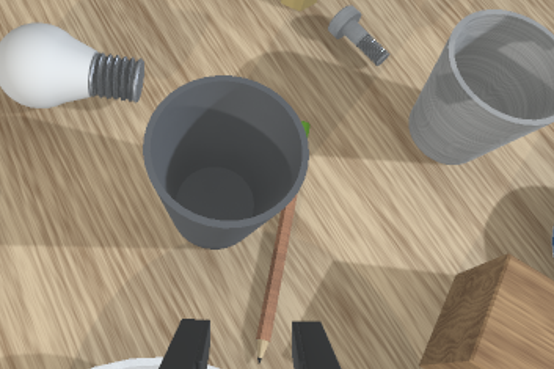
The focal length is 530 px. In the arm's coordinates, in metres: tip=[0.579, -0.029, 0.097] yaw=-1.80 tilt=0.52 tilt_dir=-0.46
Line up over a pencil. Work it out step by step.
Pencil: at (275, 274)
Spot straight below the gripper: (219, 357)
Error right in the picture: about 0.028 m
Error up in the picture: about 0.040 m
Picture right, in the arm's axes = (cos(yaw), sin(yaw)) = (cos(-1.80), sin(-1.80)) = (-0.227, -0.974)
Picture up, in the arm's axes = (-sin(yaw), cos(yaw)) = (0.974, -0.227)
Move = error right * picture right + error up * picture up = 0.028 * (-0.227, -0.974) + 0.040 * (0.974, -0.227) = (0.033, -0.036) m
New position = tip + move = (0.579, -0.029) + (0.033, -0.036) = (0.612, -0.065) m
Length of the move = sqrt(0.033^2 + (-0.036)^2) = 0.049 m
Lined up before moving (within 0.02 m)? 0.049 >= 0.02, so no
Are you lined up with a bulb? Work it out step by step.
Bulb: at (61, 68)
Spot straight below the gripper: (219, 357)
Error right in the picture: about -0.090 m
Error up in the picture: about 0.137 m
Picture right, in the arm's axes = (cos(yaw), sin(yaw)) = (cos(-1.80), sin(-1.80)) = (-0.227, -0.974)
Picture up, in the arm's axes = (-sin(yaw), cos(yaw)) = (0.974, -0.227)
Move = error right * picture right + error up * picture up = -0.090 * (-0.227, -0.974) + 0.137 * (0.974, -0.227) = (0.154, 0.057) m
New position = tip + move = (0.579, -0.029) + (0.154, 0.057) = (0.733, 0.028) m
Length of the move = sqrt(0.154^2 + 0.057^2) = 0.164 m
Lined up (within 0.02 m)? 0.164 >= 0.02, so no
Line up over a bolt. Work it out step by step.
Bolt: at (357, 35)
Spot straight below the gripper: (219, 357)
Error right in the picture: about 0.081 m
Error up in the picture: about 0.193 m
Picture right, in the arm's axes = (cos(yaw), sin(yaw)) = (cos(-1.80), sin(-1.80)) = (-0.227, -0.974)
Picture up, in the arm's axes = (-sin(yaw), cos(yaw)) = (0.974, -0.227)
Move = error right * picture right + error up * picture up = 0.081 * (-0.227, -0.974) + 0.193 * (0.974, -0.227) = (0.170, -0.123) m
New position = tip + move = (0.579, -0.029) + (0.170, -0.123) = (0.749, -0.152) m
Length of the move = sqrt(0.170^2 + (-0.123)^2) = 0.210 m
Lined up before moving (within 0.02 m)? 0.210 >= 0.02, so no
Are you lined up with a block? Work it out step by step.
Block: at (521, 347)
Spot straight below the gripper: (219, 357)
Error right in the picture: about 0.127 m
Error up in the picture: about 0.004 m
Picture right, in the arm's axes = (cos(yaw), sin(yaw)) = (cos(-1.80), sin(-1.80)) = (-0.227, -0.974)
Picture up, in the arm's axes = (-sin(yaw), cos(yaw)) = (0.974, -0.227)
Move = error right * picture right + error up * picture up = 0.127 * (-0.227, -0.974) + 0.004 * (0.974, -0.227) = (-0.025, -0.125) m
New position = tip + move = (0.579, -0.029) + (-0.025, -0.125) = (0.554, -0.154) m
Length of the move = sqrt((-0.025)^2 + (-0.125)^2) = 0.127 m
Lined up (within 0.02 m)? 0.127 >= 0.02, so no
